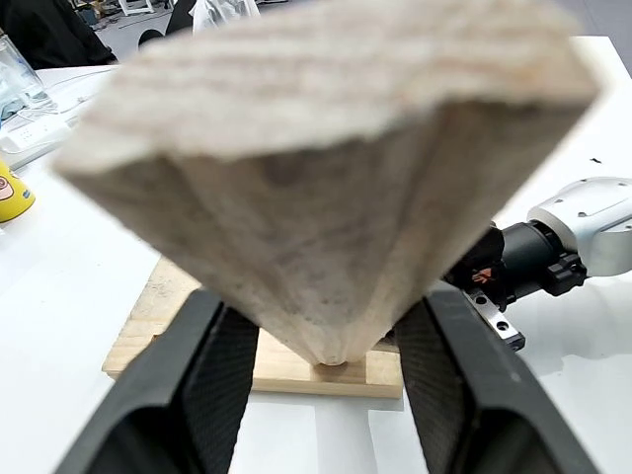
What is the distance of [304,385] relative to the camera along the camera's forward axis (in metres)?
0.211

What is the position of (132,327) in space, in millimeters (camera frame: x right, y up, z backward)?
(-136, -49, -215)

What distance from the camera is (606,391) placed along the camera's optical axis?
0.675 feet

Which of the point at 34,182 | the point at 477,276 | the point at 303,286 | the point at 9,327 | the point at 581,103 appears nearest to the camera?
the point at 581,103

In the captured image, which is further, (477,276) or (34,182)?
(34,182)

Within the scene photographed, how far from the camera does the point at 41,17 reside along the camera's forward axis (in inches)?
34.36

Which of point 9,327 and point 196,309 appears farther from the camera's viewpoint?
point 9,327

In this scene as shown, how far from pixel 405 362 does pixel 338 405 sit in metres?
0.157

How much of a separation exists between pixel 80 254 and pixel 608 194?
0.480 m

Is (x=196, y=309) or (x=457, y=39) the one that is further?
(x=196, y=309)

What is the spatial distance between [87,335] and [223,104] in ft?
1.066

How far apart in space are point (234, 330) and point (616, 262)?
0.244 m

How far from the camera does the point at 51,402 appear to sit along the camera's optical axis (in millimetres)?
242

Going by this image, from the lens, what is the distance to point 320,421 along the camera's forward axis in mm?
213

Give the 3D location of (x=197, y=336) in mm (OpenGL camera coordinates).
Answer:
(-26, -16, -61)

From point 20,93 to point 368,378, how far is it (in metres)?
0.940

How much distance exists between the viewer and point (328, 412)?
0.707 ft

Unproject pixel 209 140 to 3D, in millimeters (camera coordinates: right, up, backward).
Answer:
(-13, 14, -35)

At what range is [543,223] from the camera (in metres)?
0.203

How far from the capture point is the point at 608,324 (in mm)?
233

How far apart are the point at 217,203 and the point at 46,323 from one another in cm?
36.1

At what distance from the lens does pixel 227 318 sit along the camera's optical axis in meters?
0.068

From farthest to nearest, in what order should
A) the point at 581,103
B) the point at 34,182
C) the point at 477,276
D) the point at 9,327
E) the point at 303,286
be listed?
the point at 34,182 → the point at 9,327 → the point at 477,276 → the point at 303,286 → the point at 581,103
